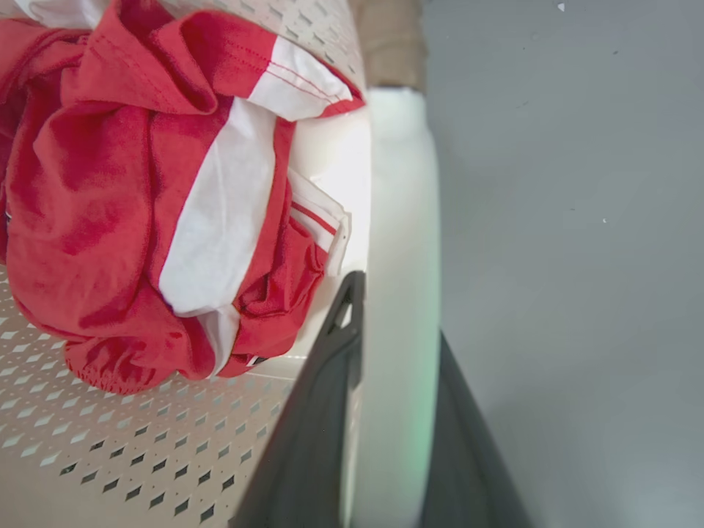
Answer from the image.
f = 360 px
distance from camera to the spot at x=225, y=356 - 25.5 centimetres.
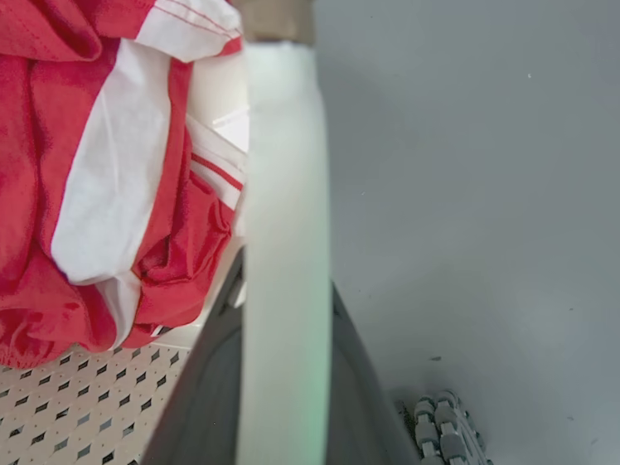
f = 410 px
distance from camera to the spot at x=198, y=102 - 23.1 centimetres.
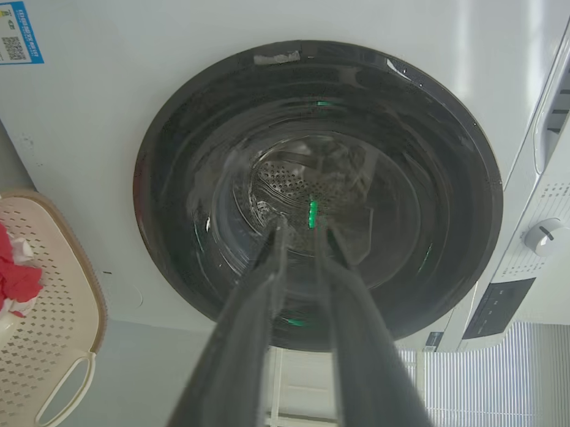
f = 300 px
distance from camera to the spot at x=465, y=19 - 28.2 centimetres.
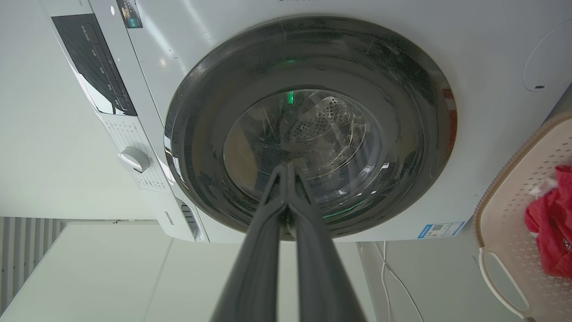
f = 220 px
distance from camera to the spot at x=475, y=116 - 38.4 centimetres.
